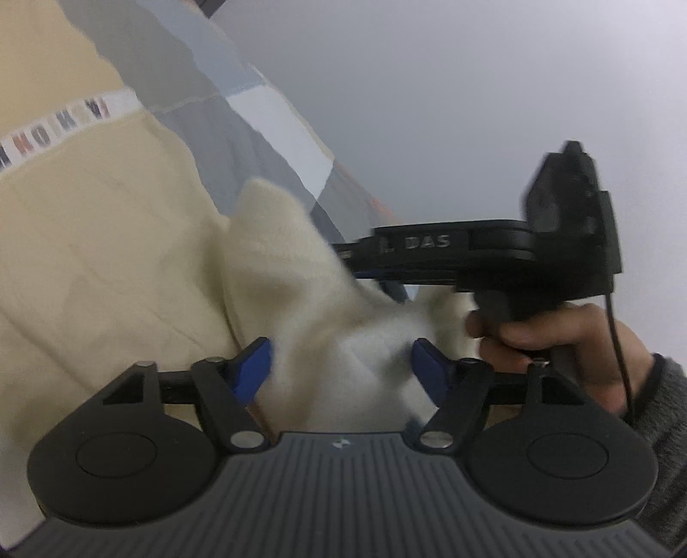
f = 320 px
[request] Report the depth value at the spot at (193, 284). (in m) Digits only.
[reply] 0.196
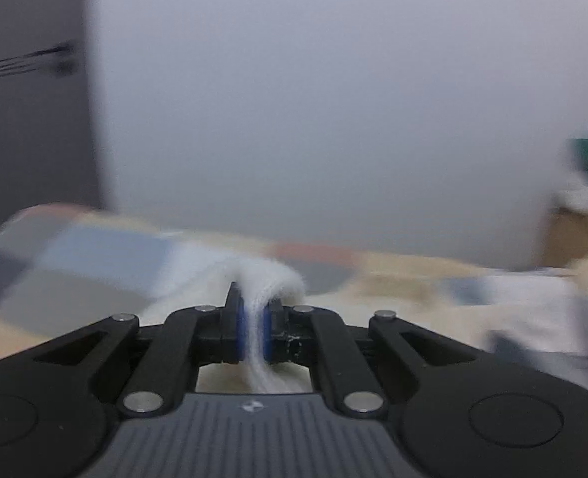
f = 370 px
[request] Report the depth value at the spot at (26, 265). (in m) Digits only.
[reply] 0.624
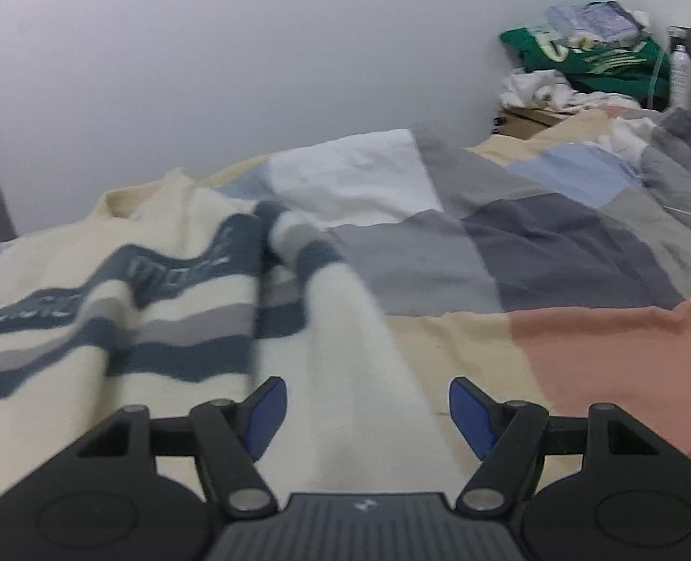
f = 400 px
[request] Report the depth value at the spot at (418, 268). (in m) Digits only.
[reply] 0.352
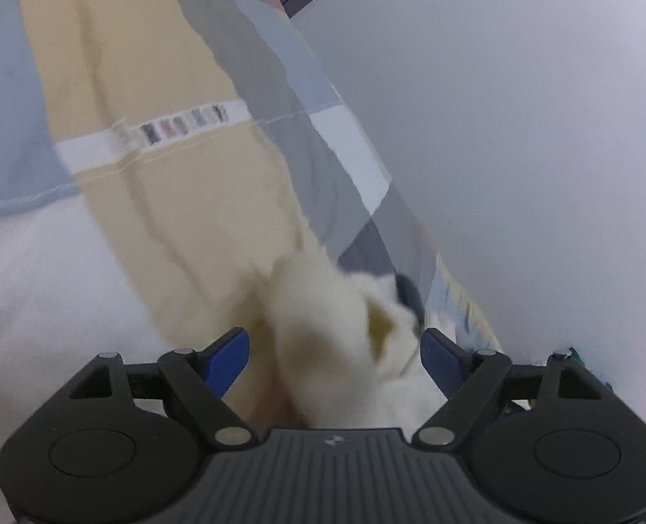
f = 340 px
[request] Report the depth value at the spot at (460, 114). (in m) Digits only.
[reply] 1.040
